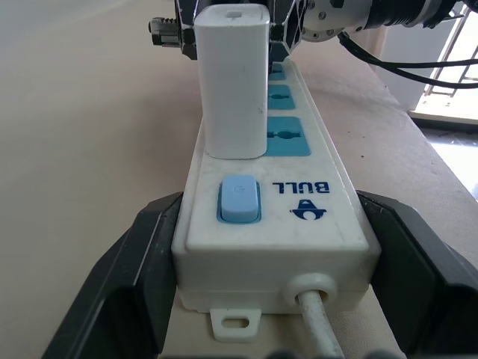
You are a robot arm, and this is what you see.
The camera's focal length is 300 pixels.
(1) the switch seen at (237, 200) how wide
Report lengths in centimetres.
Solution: 1.2
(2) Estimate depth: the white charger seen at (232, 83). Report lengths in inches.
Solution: 3.6
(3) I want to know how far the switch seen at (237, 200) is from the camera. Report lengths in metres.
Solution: 0.086
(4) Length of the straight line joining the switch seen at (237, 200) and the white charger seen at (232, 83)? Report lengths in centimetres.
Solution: 3.7
